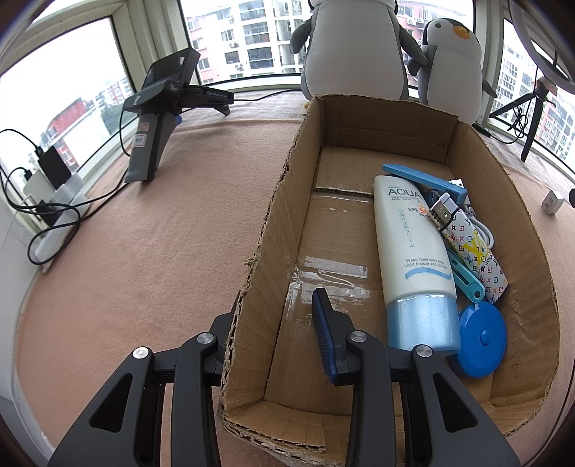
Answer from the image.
Out of the spot at (300, 388) and the spot at (337, 189), closest to the camera is the spot at (300, 388).
In camera coordinates, the spot at (430, 289) has a depth of 90 mm.
Measured from the camera, the spot at (390, 214) is 130 mm away.
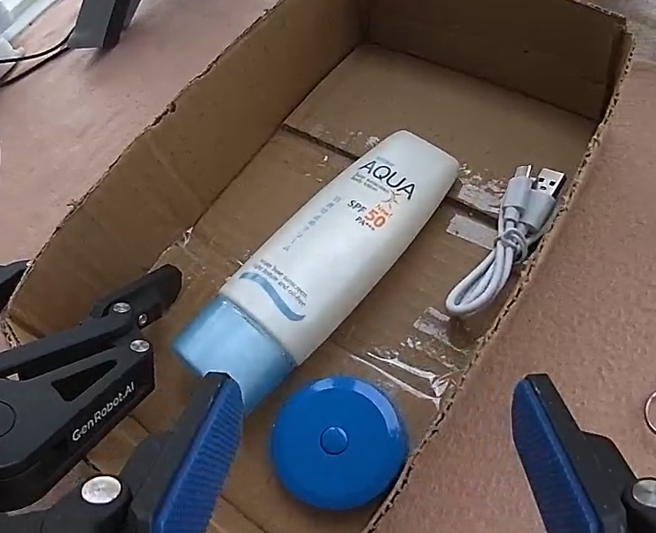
Out of the spot at (373, 290) and the spot at (652, 21), closest to the camera is the spot at (373, 290).
In camera coordinates, the spot at (81, 46) has a depth of 371 mm.
Measured from the camera, the spot at (121, 214) is 235 mm away.
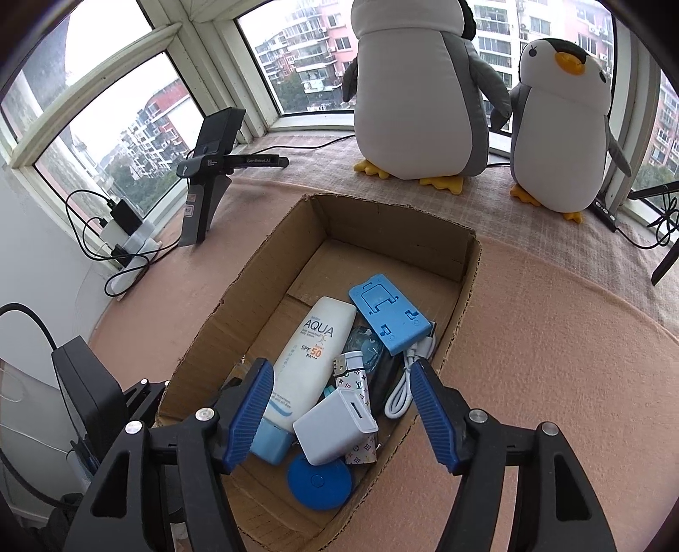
Out of the spot at (519, 331) and the spot at (478, 233), closest to the camera is the spot at (519, 331).
In camera coordinates, the spot at (332, 279) has a depth of 254 mm.
Measured from the camera, the spot at (353, 483) is 151 mm away.
